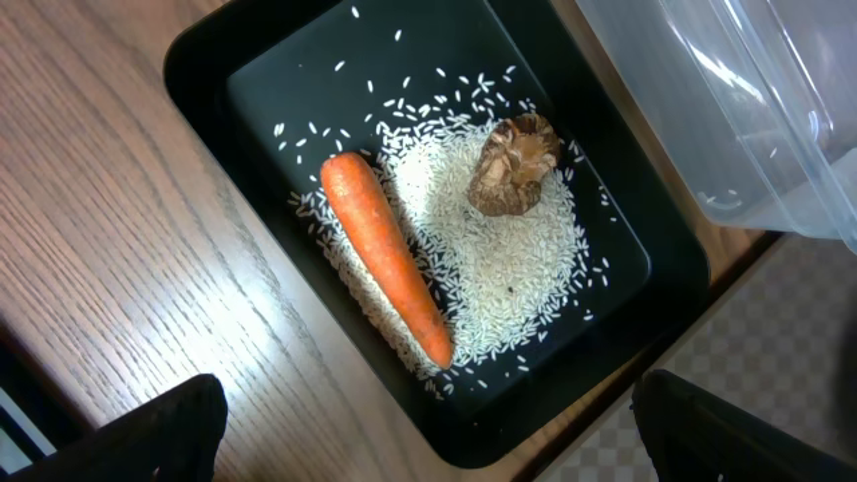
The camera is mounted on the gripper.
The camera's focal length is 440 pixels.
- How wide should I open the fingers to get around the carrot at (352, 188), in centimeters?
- 2.3 centimeters.
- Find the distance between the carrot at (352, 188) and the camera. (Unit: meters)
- 0.227 meters.
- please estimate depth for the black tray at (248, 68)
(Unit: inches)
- 9.7 inches.
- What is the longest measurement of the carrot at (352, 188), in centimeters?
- 13.3 centimeters.
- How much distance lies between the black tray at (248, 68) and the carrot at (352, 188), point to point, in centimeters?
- 9.6 centimeters.
